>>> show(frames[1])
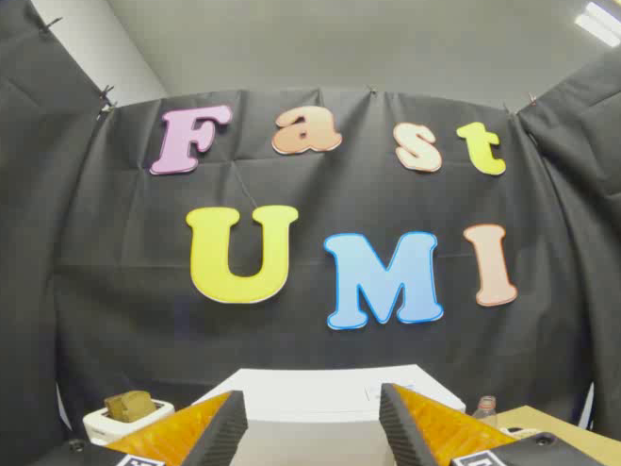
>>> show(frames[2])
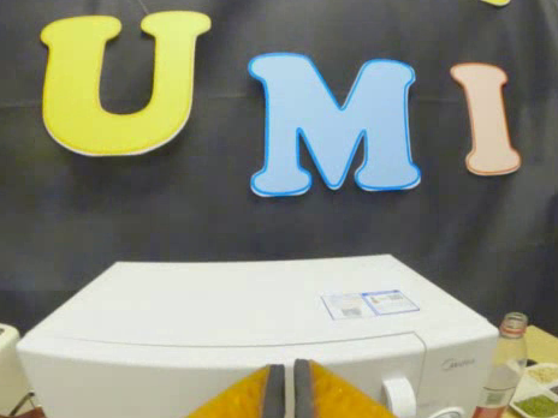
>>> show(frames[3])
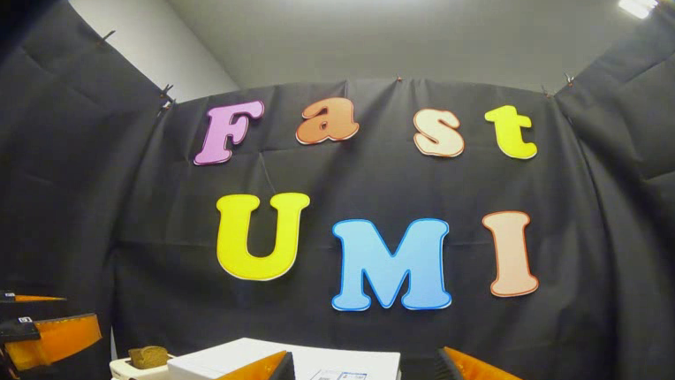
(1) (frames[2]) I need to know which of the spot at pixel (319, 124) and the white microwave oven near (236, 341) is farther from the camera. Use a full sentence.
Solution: In terms of distance to the camera, between the spot at pixel (319, 124) and the white microwave oven near (236, 341) the larger belongs to the spot at pixel (319, 124).
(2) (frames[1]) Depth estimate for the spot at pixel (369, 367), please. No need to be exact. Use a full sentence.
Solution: The estimated depth of the spot at pixel (369, 367) from the camera is 0.82 meters.
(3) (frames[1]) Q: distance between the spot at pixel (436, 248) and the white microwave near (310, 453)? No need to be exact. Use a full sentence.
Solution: The 3D distance between the spot at pixel (436, 248) and the white microwave near (310, 453) comes to 0.82 meters.
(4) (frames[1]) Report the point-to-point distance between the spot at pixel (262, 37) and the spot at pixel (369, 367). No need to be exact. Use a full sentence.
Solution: As the crow flies, the spot at pixel (262, 37) to the spot at pixel (369, 367) is 2.63 meters.
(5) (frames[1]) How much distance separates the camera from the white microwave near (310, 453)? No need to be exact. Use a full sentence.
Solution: The camera sees the white microwave near (310, 453) at a depth of 0.34 meters.
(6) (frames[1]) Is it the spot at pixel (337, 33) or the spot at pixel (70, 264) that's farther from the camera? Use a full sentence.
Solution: Of the spot at pixel (337, 33) and the spot at pixel (70, 264), the one farther from the camera is the spot at pixel (337, 33).
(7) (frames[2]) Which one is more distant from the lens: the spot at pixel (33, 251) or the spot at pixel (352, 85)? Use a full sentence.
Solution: Given the spot at pixel (33, 251) and the spot at pixel (352, 85), the farther one from the lens is the spot at pixel (352, 85).
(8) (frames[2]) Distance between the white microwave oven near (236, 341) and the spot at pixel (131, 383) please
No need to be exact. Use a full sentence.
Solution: Going straight from the white microwave oven near (236, 341) to the spot at pixel (131, 383) covers 0.10 meters.
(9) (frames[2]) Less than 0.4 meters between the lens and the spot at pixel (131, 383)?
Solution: Yes
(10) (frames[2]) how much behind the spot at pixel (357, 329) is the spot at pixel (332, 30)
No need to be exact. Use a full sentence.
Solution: Measured from the camera, the spot at pixel (332, 30) sits behind the spot at pixel (357, 329) by 0.45 meters.
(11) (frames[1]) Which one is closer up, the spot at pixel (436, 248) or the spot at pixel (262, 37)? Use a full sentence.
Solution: When the spot at pixel (436, 248) and the spot at pixel (262, 37) are compared by distance to the camera, the closer is the spot at pixel (436, 248).
